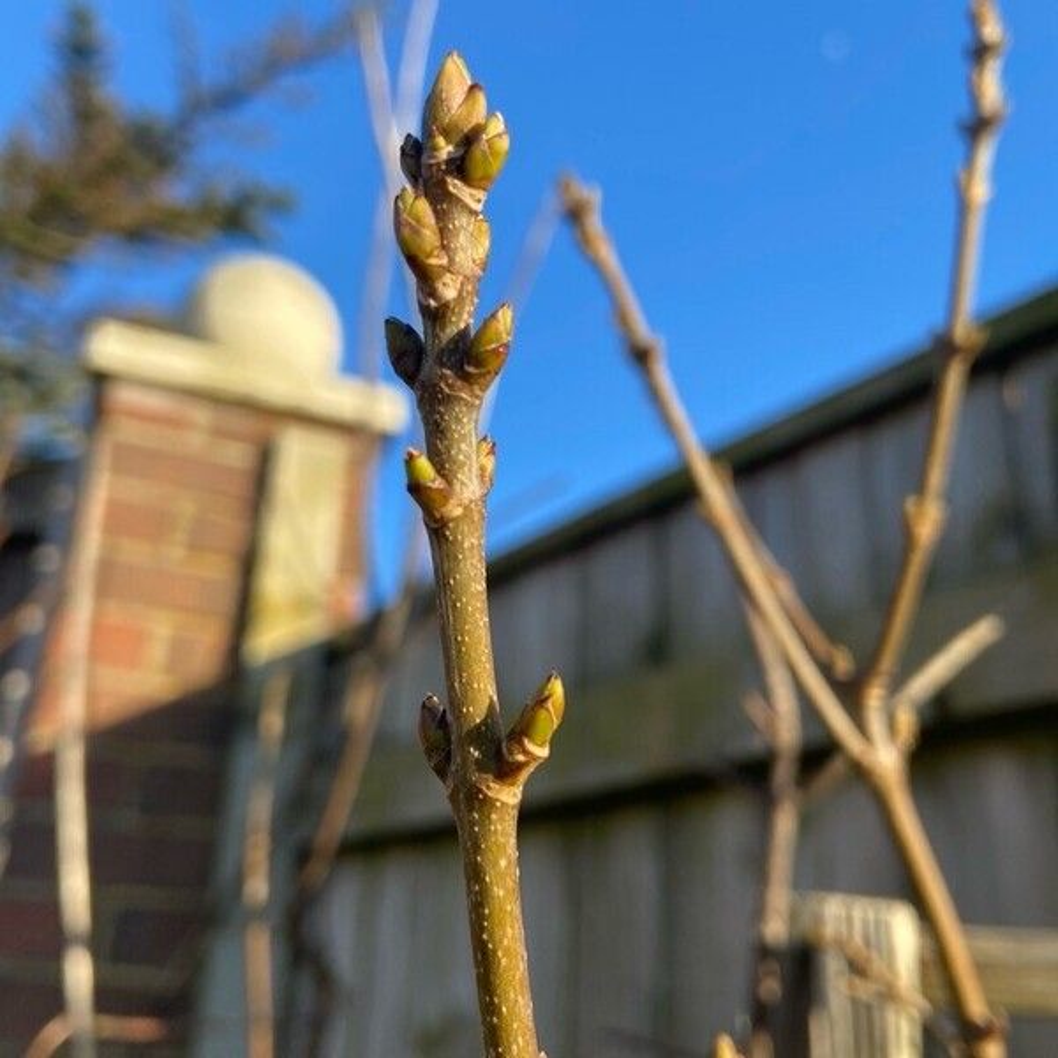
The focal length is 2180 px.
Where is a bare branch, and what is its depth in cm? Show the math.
Pixel: (76, 757)
Opposite edges: (71, 1048), (103, 429)
Size in pixels = sqrt((103 - 71)^2 + (1048 - 429)^2) = 620 px
Physical size ≈ 20.7 cm
Distance from the camera = focal length * physical size / size in pixels = 2180 * 20.7 / 620 = 72.8 cm
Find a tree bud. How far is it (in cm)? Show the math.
Pixel: (436, 736)
Opposite edges: (429, 695), (443, 782)
Size in pixels = sqrt((443 - 429)^2 + (782 - 695)^2) = 88 px
Physical size ≈ 1.0 cm
Distance from the camera = focal length * physical size / size in pixels = 2180 * 1.0 / 88 = 24.8 cm
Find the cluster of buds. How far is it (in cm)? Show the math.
Pixel: (450, 223)
Opposite edges: (447, 364), (454, 53)
Size in pixels = sqrt((454 - 447)^2 + (364 - 53)^2) = 311 px
Physical size ≈ 3.6 cm
Distance from the camera = focal length * physical size / size in pixels = 2180 * 3.6 / 311 = 25.2 cm
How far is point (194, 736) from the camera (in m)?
0.81
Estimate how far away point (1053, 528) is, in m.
0.50
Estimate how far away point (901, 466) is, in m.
0.56
